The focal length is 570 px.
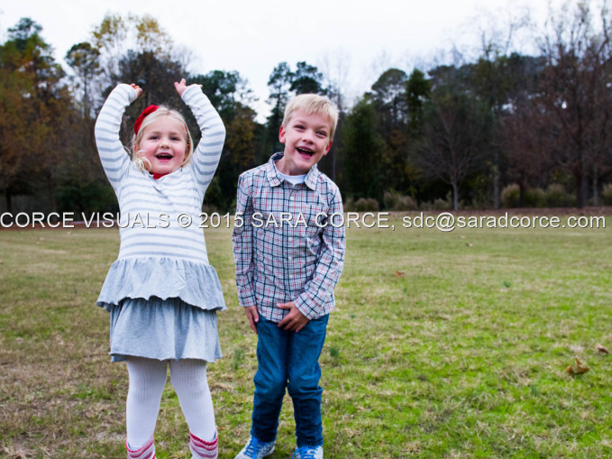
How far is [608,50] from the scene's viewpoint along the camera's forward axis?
27.7m

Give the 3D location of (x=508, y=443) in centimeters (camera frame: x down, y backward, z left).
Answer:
(96, -266, -91)

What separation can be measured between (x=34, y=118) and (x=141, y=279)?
33.1 m

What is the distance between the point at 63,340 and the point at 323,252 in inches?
118

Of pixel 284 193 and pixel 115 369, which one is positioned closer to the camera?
pixel 284 193

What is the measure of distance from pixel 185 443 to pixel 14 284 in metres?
5.54

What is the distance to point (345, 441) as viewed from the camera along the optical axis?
269 cm

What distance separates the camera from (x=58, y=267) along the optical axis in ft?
29.4

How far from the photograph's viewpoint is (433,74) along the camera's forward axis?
43.1 meters

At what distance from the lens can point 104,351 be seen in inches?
165

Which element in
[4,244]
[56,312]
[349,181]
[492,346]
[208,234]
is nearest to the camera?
[492,346]

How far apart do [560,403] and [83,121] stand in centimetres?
2684

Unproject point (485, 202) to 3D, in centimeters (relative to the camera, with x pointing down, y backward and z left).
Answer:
(-149, -3186, -974)

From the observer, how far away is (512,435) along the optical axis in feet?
9.01

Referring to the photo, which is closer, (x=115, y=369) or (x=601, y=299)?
(x=115, y=369)

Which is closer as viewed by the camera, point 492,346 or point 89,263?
point 492,346

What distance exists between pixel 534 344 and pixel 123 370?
9.52 ft

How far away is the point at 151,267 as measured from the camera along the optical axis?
81.5 inches

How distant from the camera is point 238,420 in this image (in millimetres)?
2932

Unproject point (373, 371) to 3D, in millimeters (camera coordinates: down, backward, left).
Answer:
(899, -3685, -425)

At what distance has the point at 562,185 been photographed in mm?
33586

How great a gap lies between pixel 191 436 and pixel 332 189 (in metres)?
1.14

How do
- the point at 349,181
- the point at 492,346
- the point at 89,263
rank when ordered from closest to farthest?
1. the point at 492,346
2. the point at 89,263
3. the point at 349,181
